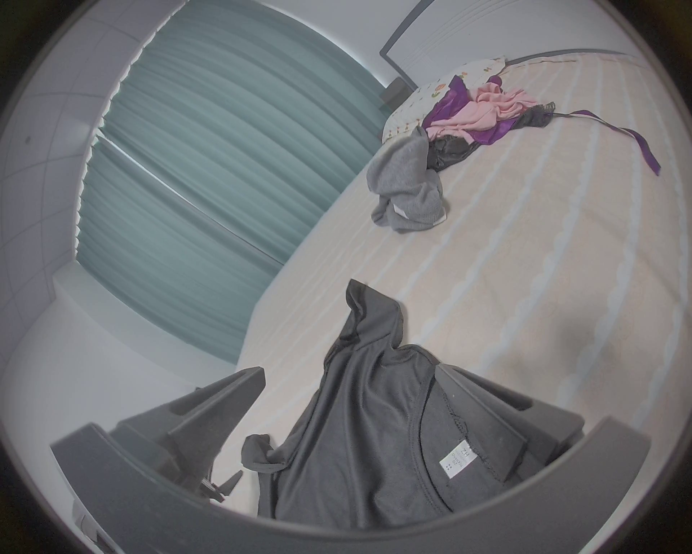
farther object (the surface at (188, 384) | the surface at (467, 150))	The surface at (188, 384)
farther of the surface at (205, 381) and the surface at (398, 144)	The surface at (205, 381)
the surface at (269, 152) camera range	118.2 cm
